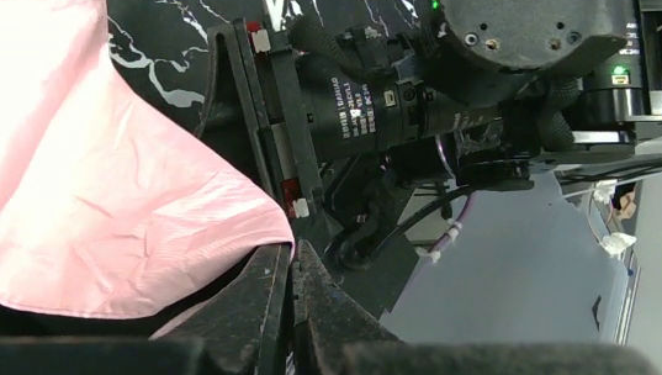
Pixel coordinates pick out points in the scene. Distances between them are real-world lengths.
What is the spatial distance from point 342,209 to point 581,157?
18.6cm

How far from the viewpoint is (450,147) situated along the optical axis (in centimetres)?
41.1

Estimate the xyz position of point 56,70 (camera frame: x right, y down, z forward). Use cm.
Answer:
(-8.7, -3.7, 16.1)

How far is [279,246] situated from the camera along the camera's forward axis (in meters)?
0.13

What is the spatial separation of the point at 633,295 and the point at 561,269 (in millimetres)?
254

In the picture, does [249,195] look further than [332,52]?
No

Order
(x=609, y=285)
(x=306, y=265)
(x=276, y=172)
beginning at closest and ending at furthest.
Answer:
1. (x=306, y=265)
2. (x=276, y=172)
3. (x=609, y=285)

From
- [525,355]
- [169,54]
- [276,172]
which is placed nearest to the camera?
[525,355]

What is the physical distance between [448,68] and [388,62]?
0.05 m

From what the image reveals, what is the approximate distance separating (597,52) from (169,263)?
6.86 inches

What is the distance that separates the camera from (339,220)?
416 millimetres

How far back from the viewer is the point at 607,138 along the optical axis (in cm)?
26.4

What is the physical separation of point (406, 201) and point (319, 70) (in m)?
0.24

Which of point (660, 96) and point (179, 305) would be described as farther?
point (660, 96)

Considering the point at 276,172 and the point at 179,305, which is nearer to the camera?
the point at 179,305

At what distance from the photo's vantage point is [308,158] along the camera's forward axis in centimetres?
24.5

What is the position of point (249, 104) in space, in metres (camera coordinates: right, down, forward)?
(-0.036, -0.037, 0.233)

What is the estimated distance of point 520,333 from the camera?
1.970 feet

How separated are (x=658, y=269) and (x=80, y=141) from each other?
2618mm

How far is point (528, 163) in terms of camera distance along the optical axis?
0.38 metres

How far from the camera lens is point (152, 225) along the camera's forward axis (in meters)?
0.14

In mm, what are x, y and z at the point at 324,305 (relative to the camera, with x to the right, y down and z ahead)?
(-1, 21, 94)

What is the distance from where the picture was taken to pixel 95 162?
0.507 feet
